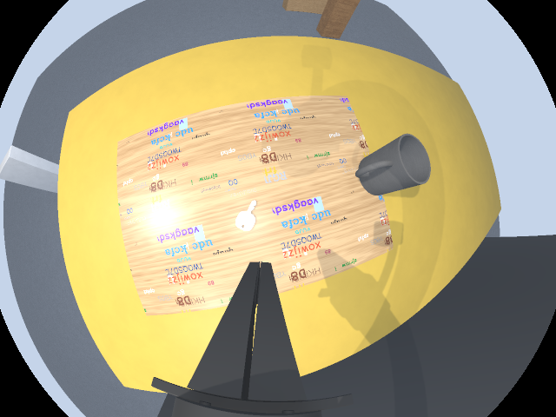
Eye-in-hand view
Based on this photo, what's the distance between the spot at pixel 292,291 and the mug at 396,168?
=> 24.2 cm.
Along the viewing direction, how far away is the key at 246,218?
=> 27.0 cm.
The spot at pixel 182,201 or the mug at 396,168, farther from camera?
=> The spot at pixel 182,201.
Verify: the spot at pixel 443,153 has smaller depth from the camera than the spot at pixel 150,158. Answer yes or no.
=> No.
